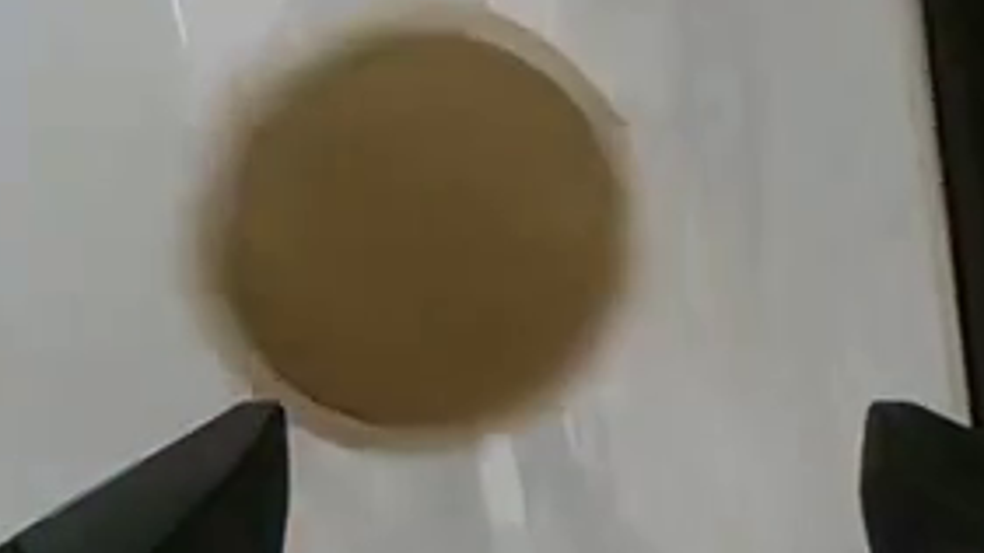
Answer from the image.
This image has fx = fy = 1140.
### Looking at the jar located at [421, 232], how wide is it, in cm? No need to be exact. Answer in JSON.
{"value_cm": 6}

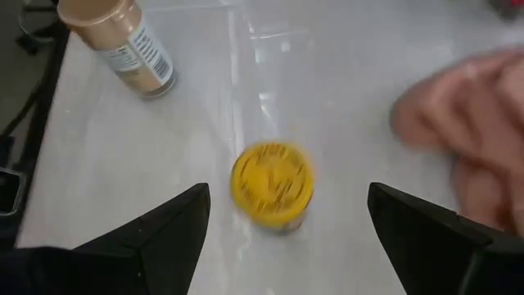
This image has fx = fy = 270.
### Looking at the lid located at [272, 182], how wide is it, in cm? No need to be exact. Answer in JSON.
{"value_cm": 5}

